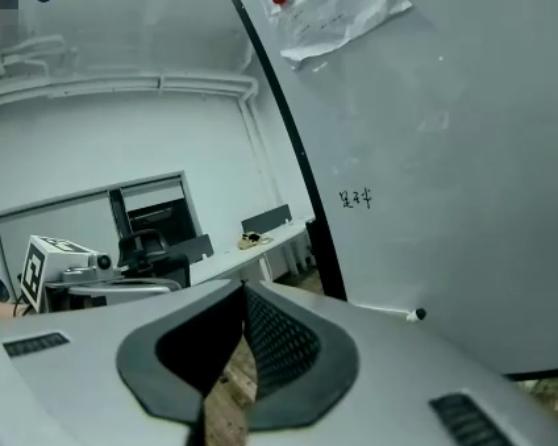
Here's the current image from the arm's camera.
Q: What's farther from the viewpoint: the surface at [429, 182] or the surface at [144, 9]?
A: surface at [144, 9]
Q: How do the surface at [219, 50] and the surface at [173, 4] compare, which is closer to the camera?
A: surface at [173, 4]
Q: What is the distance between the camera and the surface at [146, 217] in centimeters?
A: 192.5
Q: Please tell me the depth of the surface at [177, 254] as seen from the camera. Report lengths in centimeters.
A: 119.3
